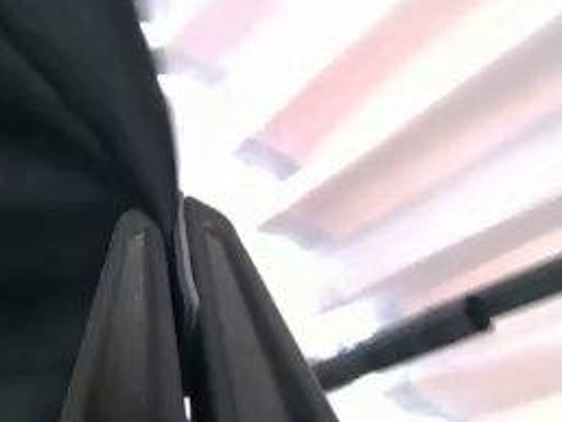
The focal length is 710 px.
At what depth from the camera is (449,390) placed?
137.0 centimetres

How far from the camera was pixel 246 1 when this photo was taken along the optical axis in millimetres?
1193

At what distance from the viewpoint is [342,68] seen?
1.145 metres

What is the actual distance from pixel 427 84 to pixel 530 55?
141mm

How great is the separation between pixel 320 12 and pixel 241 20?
0.151 meters

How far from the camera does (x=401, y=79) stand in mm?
1093

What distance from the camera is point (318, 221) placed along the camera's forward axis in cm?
127.8

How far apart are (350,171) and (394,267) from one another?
183 mm

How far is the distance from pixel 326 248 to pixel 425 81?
1.148ft

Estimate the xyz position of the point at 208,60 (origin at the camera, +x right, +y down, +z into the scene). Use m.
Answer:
(-0.130, -0.272, 1.283)

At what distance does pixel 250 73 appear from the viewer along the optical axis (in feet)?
4.075

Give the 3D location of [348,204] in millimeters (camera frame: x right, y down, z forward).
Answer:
(105, -11, 1225)

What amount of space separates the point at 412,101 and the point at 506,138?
0.138 metres

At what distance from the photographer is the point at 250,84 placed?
1251 mm

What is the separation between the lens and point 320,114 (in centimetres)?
120.1

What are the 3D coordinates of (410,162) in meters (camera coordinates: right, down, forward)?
(0.184, -0.072, 1.126)

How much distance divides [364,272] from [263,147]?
27.9 centimetres

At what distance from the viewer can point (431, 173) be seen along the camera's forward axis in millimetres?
1113
